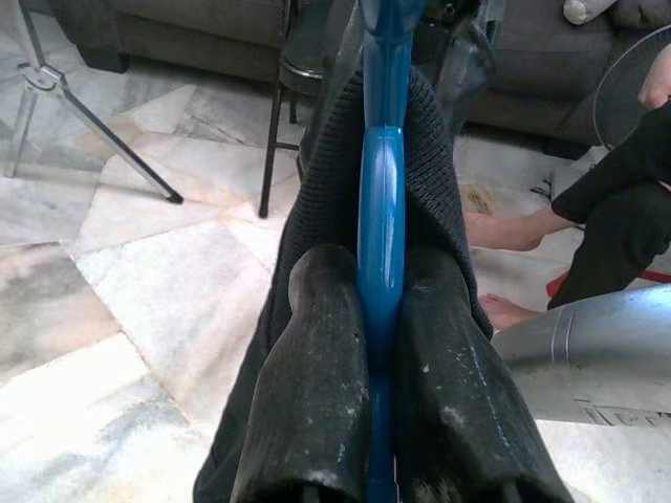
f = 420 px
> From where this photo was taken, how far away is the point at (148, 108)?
It's roughly 124.7 cm from the lens.
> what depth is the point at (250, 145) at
The point at (250, 145) sits about 121.4 cm away.
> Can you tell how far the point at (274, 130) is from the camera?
I'd say 100.0 cm.
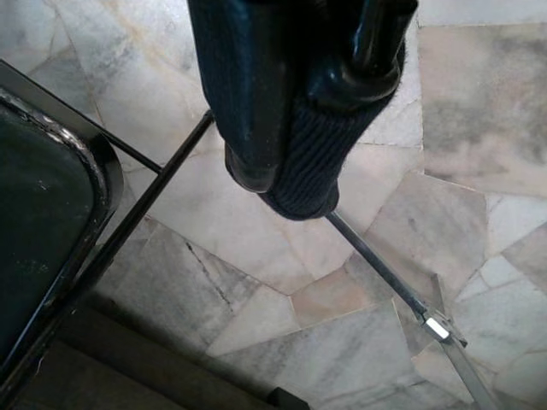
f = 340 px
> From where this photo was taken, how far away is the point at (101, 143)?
It's roughly 31.9 cm from the lens.
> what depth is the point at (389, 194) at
The point at (389, 194) sits about 74.7 cm away.
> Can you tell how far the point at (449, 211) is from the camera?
I'd say 76.9 cm.
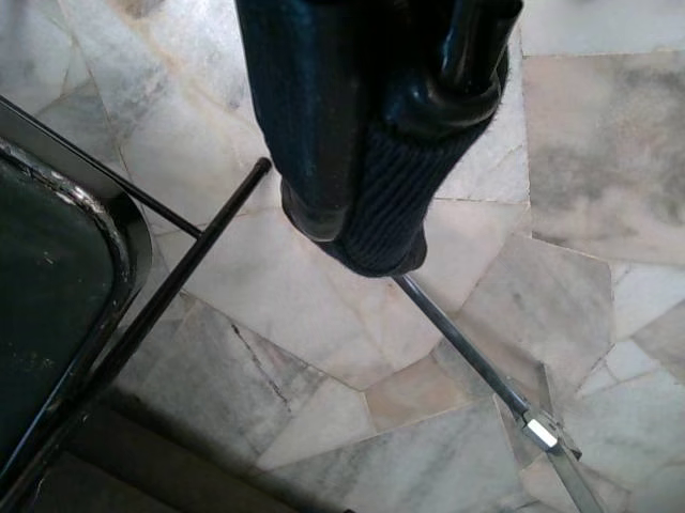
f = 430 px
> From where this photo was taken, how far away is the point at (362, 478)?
It's roughly 89.9 cm from the lens.
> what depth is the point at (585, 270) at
The point at (585, 270) sits about 75.4 cm away.
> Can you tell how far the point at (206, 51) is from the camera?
I'd say 61.6 cm.
